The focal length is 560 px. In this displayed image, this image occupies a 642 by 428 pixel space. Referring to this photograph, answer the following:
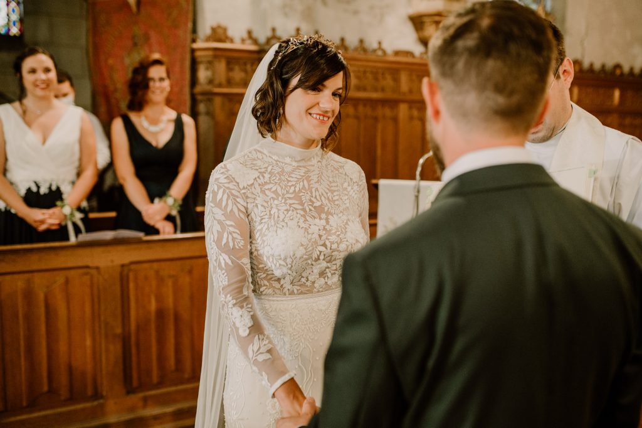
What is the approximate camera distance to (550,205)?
2.96 ft

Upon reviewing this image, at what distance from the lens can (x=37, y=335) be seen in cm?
334

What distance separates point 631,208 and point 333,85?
1199mm

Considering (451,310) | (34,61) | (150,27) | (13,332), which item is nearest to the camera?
(451,310)

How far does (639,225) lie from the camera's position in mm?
2086

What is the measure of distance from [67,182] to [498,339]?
14.0 feet

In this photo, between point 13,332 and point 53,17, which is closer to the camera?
point 13,332

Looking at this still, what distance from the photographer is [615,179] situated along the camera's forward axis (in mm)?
2109

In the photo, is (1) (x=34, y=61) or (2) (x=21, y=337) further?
(1) (x=34, y=61)

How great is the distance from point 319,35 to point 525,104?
139 cm

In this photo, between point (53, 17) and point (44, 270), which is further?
point (53, 17)

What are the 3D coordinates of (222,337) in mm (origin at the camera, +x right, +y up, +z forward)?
(-384, -484, 2201)

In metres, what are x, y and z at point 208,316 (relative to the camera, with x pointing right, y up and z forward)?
(-0.46, -0.42, 2.28)

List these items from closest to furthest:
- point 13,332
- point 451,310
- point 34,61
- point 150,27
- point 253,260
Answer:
point 451,310 < point 253,260 < point 13,332 < point 34,61 < point 150,27

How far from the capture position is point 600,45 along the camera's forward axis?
8477 mm

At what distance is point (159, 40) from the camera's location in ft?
21.3

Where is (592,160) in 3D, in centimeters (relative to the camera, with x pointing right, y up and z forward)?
(101, 20, 210)

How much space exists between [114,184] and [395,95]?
11.9 ft

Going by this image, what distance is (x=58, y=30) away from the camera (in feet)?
23.1

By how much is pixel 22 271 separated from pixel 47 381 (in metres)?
0.68

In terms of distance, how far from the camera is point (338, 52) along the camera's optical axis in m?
2.12

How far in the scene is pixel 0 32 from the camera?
6.80 metres

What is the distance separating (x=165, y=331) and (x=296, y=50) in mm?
2323
